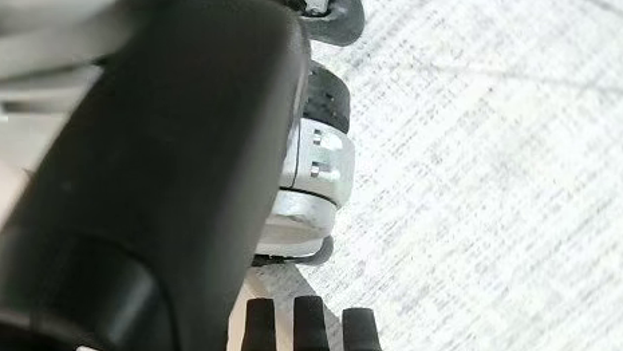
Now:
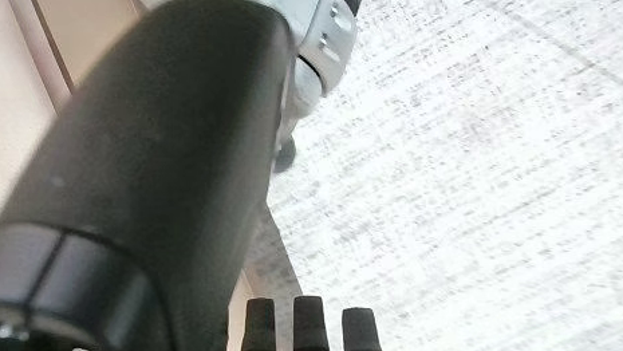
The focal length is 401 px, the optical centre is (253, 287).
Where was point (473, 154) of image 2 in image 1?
[513, 190]
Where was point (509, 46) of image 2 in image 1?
[514, 82]
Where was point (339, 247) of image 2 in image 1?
[405, 316]
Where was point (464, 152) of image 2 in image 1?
[502, 190]
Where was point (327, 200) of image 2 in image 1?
[378, 274]
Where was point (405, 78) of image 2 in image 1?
[418, 141]
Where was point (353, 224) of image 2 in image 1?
[412, 290]
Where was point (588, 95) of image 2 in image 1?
[612, 100]
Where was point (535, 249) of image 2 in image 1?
[615, 264]
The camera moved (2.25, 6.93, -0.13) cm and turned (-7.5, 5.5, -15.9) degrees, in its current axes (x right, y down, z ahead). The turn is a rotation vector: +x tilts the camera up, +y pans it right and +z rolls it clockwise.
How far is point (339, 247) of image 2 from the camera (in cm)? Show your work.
Match in image 1: (405, 316)
Lens distortion: small
Without the rotation = (405, 316) rotated by (7.5, -5.5, 15.9) degrees = (356, 298)
Shift in y = 298 - 247 = 51 px
Pixels from centre = 298 - 287 = 11 px
Depth = (focal length × move down - pixels from centre × move ahead) / shift = (401 × 6.93 - 11 × (-0.13)) / 51 = (2778.93 - (-1.43)) / 51 = 2780.36 / 51 = 54.5 cm
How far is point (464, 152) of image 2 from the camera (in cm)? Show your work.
Match in image 1: (502, 190)
Lens distortion: small
Without the rotation = (502, 190) rotated by (7.5, -5.5, 15.9) degrees = (481, 206)
Shift in y = 206 - 152 = 54 px
Pixels from centre = 206 - 287 = -81 px
Depth = (focal length × move down - pixels from centre × move ahead) / shift = (401 × 6.93 - (-81) × (-0.13)) / 54 = (2778.93 - 10.53) / 54 = 2768.4 / 54 = 51.3 cm
